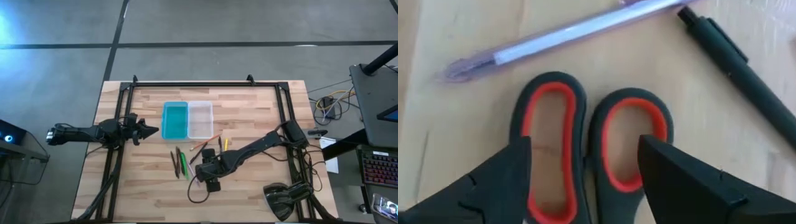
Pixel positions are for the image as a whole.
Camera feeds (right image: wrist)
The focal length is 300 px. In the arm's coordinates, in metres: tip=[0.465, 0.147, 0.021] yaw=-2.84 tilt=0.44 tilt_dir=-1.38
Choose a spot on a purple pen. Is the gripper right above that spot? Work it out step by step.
Purple pen: at (583, 26)
Where the gripper would land: (587, 148)
Offset right in the picture: about -0.001 m
Offset up in the picture: about 0.054 m
Picture right, in the arm's axes = (cos(yaw), sin(yaw)) = (cos(-2.84), sin(-2.84)) = (-0.955, -0.297)
Picture up, in the arm's axes = (-sin(yaw), cos(yaw)) = (0.297, -0.955)
Move = offset right * picture right + offset up * picture up = -0.001 * (-0.955, -0.297) + 0.054 * (0.297, -0.955) = (0.017, -0.051) m
Goal = tip + move = (0.465, 0.147) + (0.017, -0.051) = (0.482, 0.096) m
Distance to move = sqrt(0.017^2 + (-0.051)^2) = 0.054 m
Lined up (within 0.02 m)? 0.054 >= 0.02, so no
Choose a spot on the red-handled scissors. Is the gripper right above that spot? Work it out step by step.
Red-handled scissors: at (599, 155)
Where the gripper would land: (587, 148)
Offset right in the picture: about 0.005 m
Offset up in the picture: about -0.003 m
Picture right, in the arm's axes = (cos(yaw), sin(yaw)) = (cos(-2.84), sin(-2.84)) = (-0.955, -0.297)
Picture up, in the arm's axes = (-sin(yaw), cos(yaw)) = (0.297, -0.955)
Move = offset right * picture right + offset up * picture up = 0.005 * (-0.955, -0.297) + (-0.003) * (0.297, -0.955) = (-0.006, 0.001) m
Goal = tip + move = (0.465, 0.147) + (-0.006, 0.001) = (0.459, 0.148) m
Distance to move = sqrt((-0.006)^2 + 0.001^2) = 0.006 m
Lined up (within 0.02 m)? 0.006 < 0.02, so yes
